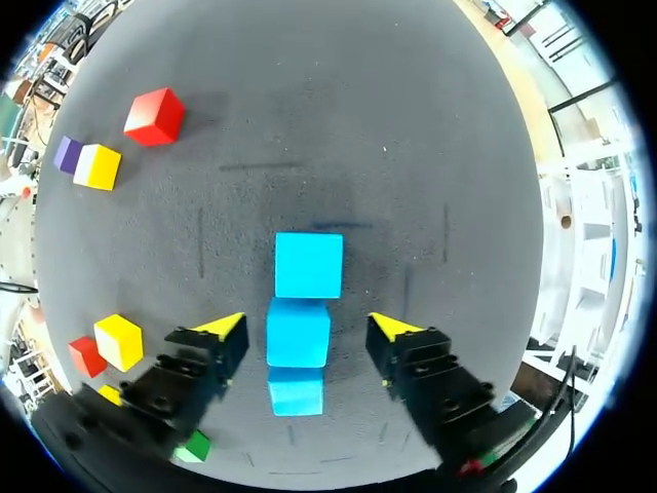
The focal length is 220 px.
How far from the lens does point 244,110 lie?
121 mm

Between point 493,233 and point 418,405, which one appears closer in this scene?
point 418,405

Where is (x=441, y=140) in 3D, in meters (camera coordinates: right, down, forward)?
(0.097, -0.076, 0.132)

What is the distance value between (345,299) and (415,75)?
188mm

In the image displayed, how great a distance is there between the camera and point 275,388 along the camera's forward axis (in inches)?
3.79

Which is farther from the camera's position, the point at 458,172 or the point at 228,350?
the point at 458,172

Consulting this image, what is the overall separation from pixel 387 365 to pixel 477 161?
0.169 m

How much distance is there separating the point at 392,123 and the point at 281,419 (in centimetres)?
23.8

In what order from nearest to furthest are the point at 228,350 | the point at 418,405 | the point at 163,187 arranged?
1. the point at 418,405
2. the point at 228,350
3. the point at 163,187

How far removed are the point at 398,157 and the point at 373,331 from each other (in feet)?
0.355

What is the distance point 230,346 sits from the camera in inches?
3.16

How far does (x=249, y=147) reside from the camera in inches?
4.81

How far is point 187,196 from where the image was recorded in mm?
120

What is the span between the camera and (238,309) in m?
0.123

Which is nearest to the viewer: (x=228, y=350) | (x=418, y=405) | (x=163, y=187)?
(x=418, y=405)

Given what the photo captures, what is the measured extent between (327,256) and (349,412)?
0.137m

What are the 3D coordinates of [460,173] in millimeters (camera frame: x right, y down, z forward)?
(112, -51, 134)

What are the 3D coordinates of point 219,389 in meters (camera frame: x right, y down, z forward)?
(-0.037, 0.058, 0.063)

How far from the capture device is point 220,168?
0.397 ft

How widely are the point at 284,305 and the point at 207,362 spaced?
49mm

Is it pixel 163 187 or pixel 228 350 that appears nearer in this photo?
pixel 228 350

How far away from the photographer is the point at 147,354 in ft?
0.384

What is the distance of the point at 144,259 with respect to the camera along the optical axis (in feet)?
0.385
